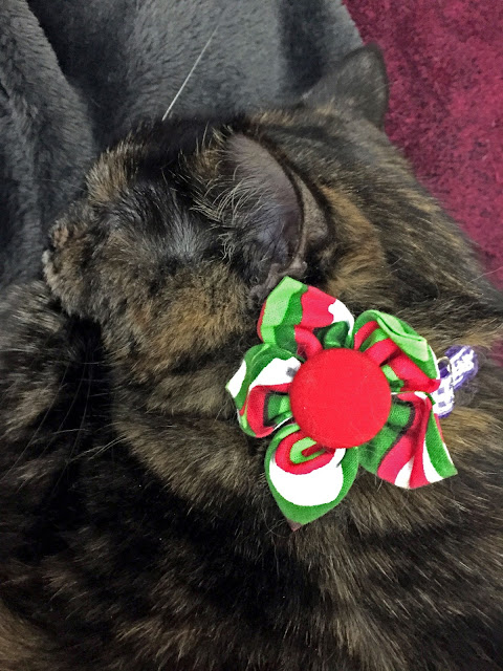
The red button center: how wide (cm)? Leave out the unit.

2.8

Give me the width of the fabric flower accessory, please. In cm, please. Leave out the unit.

6.6

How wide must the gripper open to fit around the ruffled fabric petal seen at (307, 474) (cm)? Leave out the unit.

2.6

